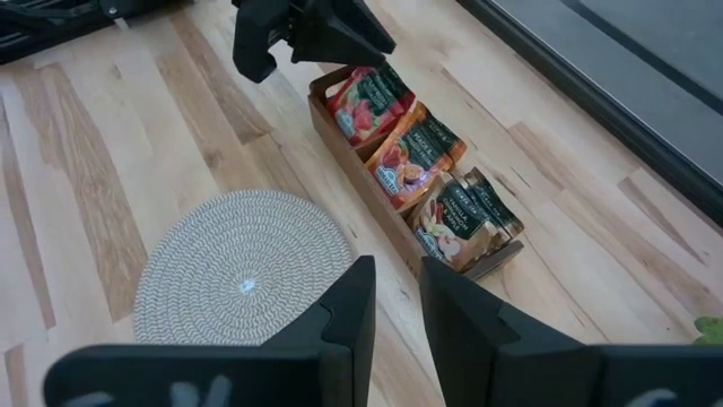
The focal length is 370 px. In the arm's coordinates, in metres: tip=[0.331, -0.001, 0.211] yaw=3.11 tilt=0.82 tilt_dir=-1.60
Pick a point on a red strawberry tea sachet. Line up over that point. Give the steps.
Red strawberry tea sachet: at (373, 101)
Where the gripper would land: (378, 346)
Gap right in the image ~ -0.002 m
Gap up in the image ~ 0.216 m
Image right, in the arm's axes = (cos(yaw), sin(yaw)) = (cos(3.11), sin(3.11)) = (-1.000, 0.032)
Image up, in the arm's axes = (-sin(yaw), cos(yaw)) = (-0.032, -1.000)
Move = gap right * image right + gap up * image up = -0.002 * (-1.000, 0.032) + 0.216 * (-0.032, -1.000) = (-0.005, -0.216) m
Target = tip + move = (0.331, -0.001) + (-0.005, -0.216) = (0.326, -0.217) m
Length of the move = sqrt((-0.005)**2 + (-0.216)**2) = 0.216 m
Lined up to begin with (within 0.02 m)? 0.216 >= 0.02, so no
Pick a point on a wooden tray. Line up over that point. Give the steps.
Wooden tray: at (353, 156)
Where the gripper would land: (378, 346)
Gap right in the image ~ -0.022 m
Gap up in the image ~ 0.162 m
Image right, in the arm's axes = (cos(yaw), sin(yaw)) = (cos(3.11), sin(3.11)) = (-1.000, 0.032)
Image up, in the arm's axes = (-sin(yaw), cos(yaw)) = (-0.032, -1.000)
Move = gap right * image right + gap up * image up = -0.022 * (-1.000, 0.032) + 0.162 * (-0.032, -1.000) = (0.017, -0.163) m
Target = tip + move = (0.331, -0.001) + (0.017, -0.163) = (0.348, -0.164) m
Length of the move = sqrt(0.017**2 + (-0.163)**2) = 0.164 m
Lined up to begin with (within 0.02 m)? 0.164 >= 0.02, so no
